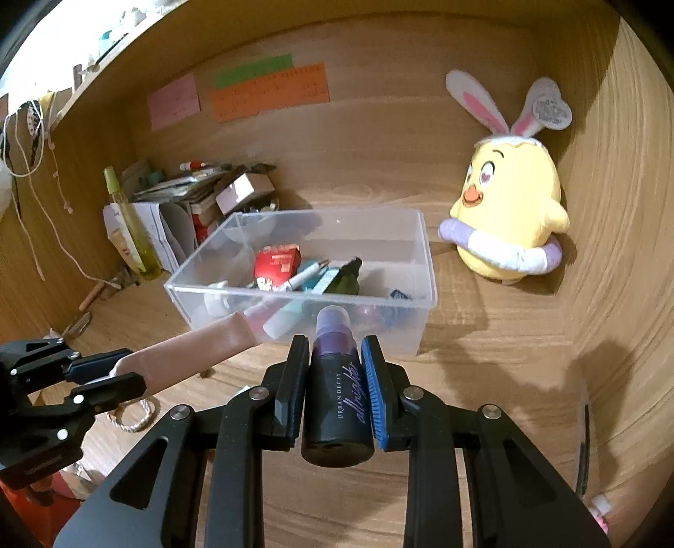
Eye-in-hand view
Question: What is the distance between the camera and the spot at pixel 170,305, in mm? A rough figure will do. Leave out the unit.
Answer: 329

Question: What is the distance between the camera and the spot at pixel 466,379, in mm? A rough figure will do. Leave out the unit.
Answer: 196

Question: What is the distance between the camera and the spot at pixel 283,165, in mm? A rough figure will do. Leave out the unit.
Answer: 400

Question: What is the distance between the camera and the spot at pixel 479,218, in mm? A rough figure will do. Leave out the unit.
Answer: 241

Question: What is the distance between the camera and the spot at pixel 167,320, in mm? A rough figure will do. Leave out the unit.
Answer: 305

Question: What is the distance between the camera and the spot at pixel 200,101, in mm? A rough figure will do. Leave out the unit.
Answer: 342

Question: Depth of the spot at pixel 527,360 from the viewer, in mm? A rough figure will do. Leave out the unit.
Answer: 194

